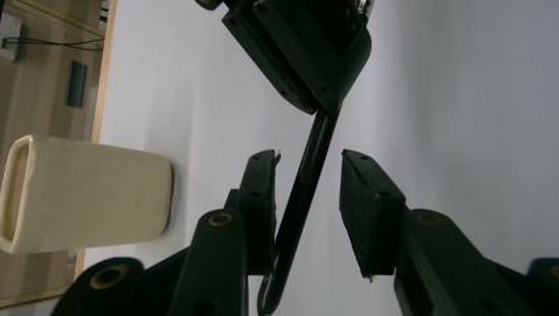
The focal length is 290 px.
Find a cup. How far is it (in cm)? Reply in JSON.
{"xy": [86, 190], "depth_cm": 20.8}
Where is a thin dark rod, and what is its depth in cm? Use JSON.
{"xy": [292, 227], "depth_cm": 7.7}
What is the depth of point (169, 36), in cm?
31.2
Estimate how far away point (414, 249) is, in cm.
6.4
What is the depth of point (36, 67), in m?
1.201
